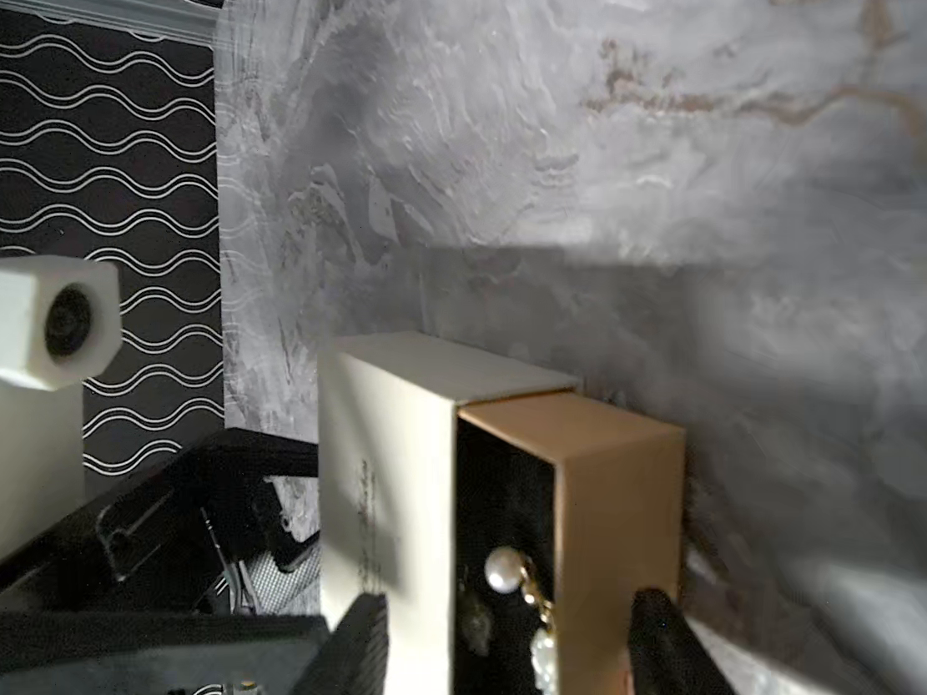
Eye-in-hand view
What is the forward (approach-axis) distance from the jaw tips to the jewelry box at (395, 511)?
0.040 metres
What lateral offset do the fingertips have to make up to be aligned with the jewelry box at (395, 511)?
left: 0.030 metres
